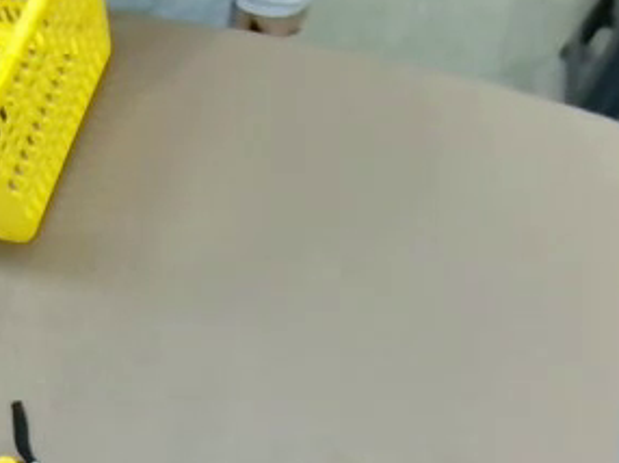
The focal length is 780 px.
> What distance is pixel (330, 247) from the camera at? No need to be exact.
23in
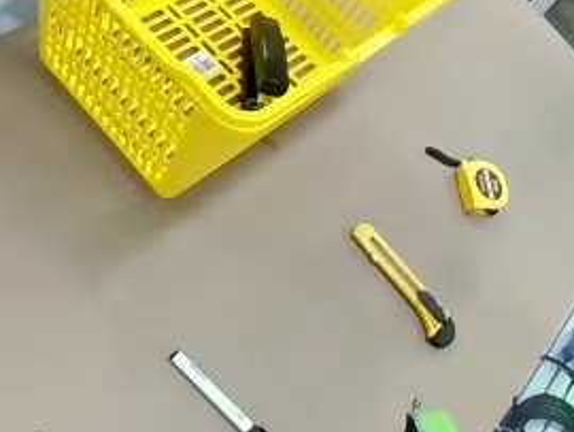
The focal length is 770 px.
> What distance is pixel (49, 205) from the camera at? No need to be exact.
25in
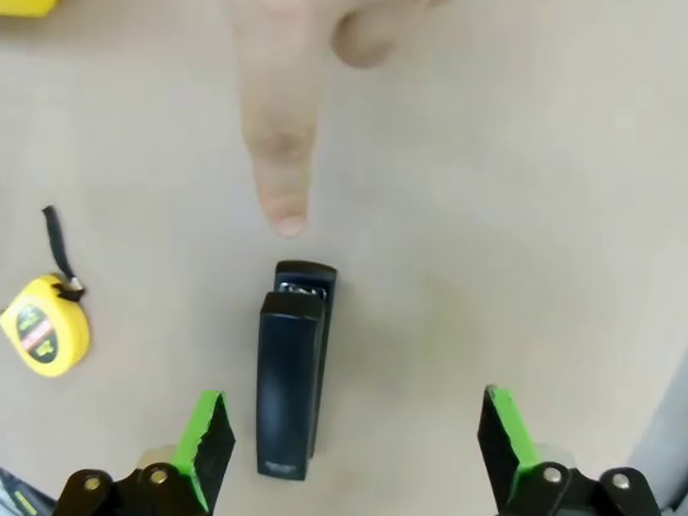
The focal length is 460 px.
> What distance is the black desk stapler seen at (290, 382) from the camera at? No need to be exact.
8in
